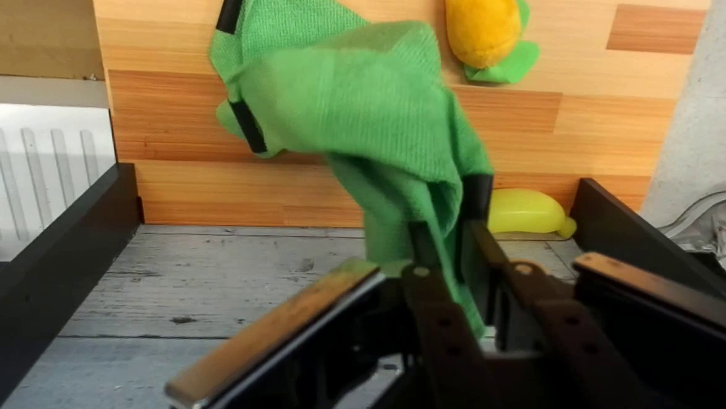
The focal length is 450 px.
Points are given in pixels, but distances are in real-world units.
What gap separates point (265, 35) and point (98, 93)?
16.5 cm

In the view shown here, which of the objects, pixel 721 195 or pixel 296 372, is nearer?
pixel 296 372

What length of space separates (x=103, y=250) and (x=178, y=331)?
3.32 inches

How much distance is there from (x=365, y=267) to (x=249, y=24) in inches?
8.09

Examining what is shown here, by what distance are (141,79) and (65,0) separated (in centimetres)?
13.4

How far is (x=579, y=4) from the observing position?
0.286m

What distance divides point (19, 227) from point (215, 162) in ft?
0.521

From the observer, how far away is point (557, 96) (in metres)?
0.310

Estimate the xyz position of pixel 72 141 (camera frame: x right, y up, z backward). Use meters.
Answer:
(-0.200, 0.044, -0.320)

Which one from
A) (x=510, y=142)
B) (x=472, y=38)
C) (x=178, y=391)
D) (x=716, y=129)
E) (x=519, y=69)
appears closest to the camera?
(x=178, y=391)

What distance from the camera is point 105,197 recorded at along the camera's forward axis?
0.956 ft

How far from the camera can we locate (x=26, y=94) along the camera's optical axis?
0.337 metres

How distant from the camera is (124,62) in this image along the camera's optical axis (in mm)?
295

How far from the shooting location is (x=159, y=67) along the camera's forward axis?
0.297 m

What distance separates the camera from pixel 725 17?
806 mm

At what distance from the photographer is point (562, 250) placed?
31.3cm

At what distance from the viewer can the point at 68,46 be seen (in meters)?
0.382

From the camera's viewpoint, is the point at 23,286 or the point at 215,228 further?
the point at 215,228

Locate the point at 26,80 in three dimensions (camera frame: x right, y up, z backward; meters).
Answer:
(-0.276, 0.102, -0.382)

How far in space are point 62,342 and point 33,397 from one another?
0.117ft

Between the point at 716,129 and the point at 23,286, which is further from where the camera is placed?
the point at 716,129

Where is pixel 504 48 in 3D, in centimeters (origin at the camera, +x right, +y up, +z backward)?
(8.1, 9.0, -26.0)

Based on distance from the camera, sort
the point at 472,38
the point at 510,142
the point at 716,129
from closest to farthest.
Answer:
the point at 472,38 < the point at 510,142 < the point at 716,129
